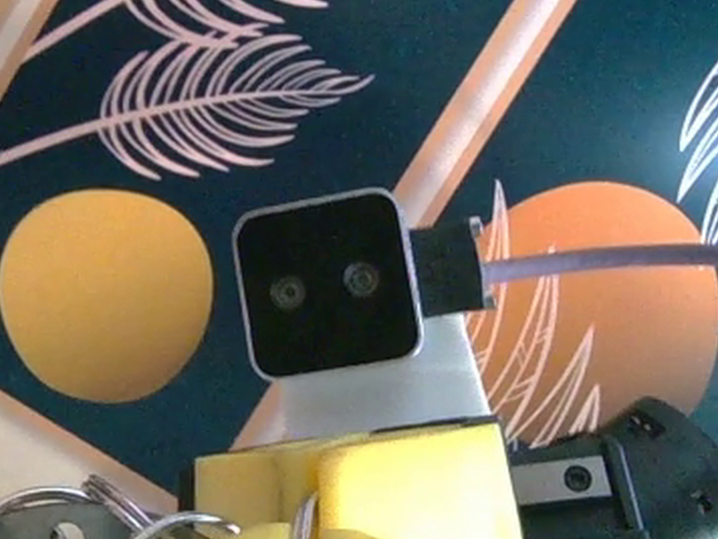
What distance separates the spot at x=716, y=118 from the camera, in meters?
0.663 m.
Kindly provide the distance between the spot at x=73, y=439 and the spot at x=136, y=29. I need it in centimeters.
33.9 cm.
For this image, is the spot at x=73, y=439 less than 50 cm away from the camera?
Nope.
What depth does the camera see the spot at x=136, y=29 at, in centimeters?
62.3 cm.
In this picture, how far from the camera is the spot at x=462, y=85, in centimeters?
64.6 cm.
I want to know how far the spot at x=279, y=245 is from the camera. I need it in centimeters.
19.4 cm.
